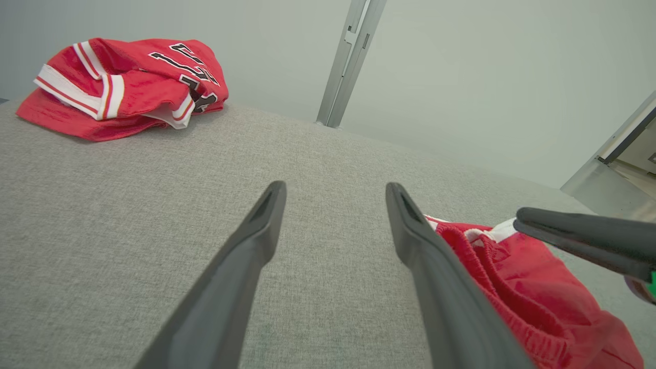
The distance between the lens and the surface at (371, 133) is 77.7 cm.
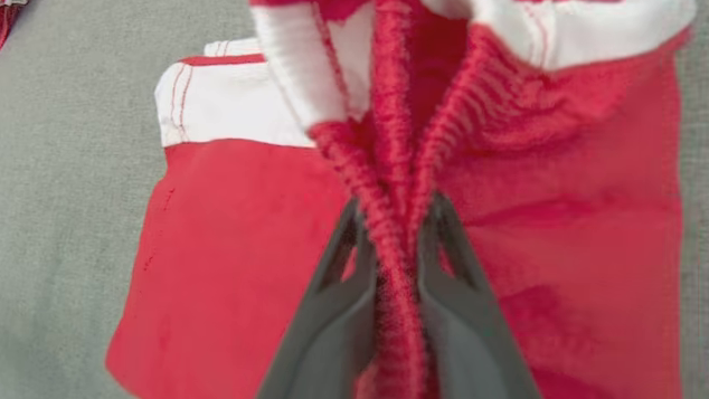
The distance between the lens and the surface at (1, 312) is 38.7 cm.
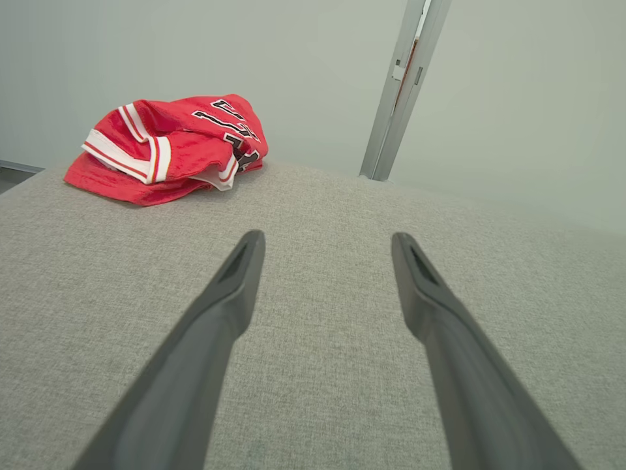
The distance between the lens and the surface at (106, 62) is 67.7 cm.
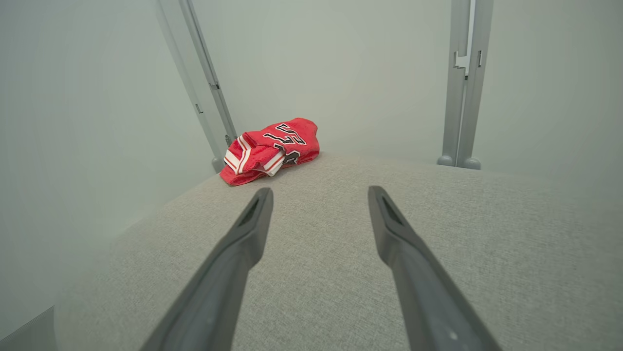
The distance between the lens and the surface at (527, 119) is 51.6 cm.
